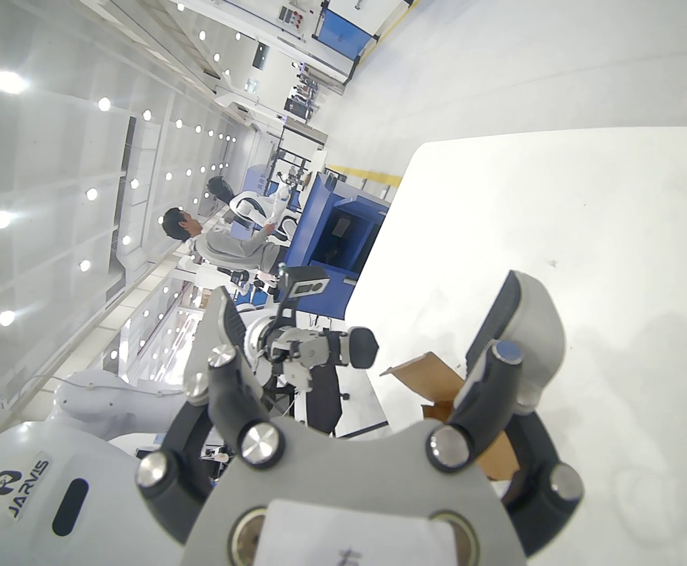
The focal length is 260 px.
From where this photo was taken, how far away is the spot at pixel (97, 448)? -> 31.9 cm
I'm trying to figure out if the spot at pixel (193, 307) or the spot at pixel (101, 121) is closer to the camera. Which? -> the spot at pixel (101, 121)
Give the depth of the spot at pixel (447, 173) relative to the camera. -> 56.9 cm
